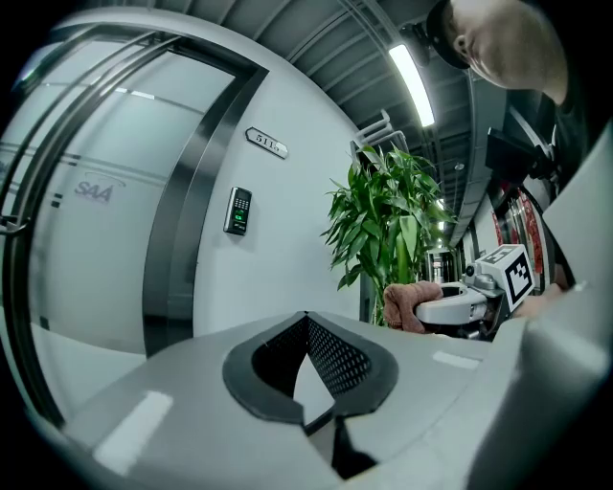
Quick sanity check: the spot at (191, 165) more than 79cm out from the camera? no
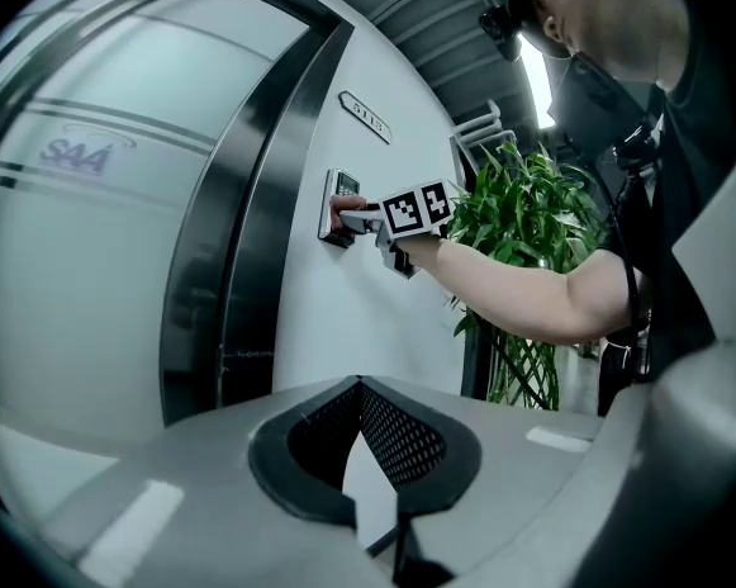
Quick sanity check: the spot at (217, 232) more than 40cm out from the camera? no
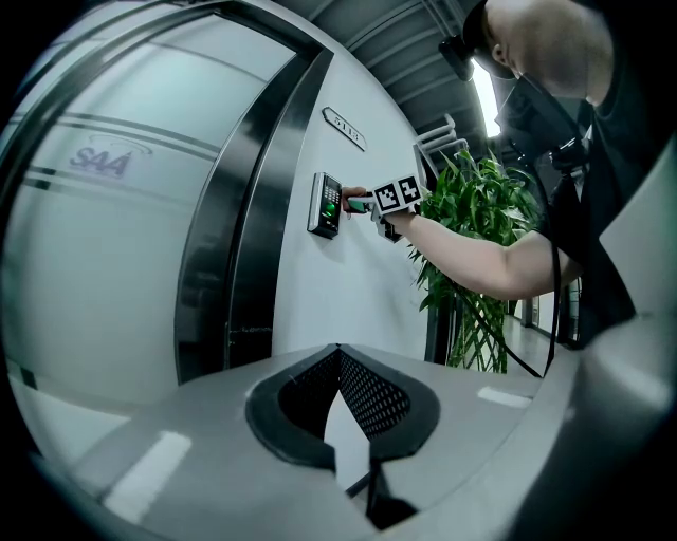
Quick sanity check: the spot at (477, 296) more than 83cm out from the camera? no
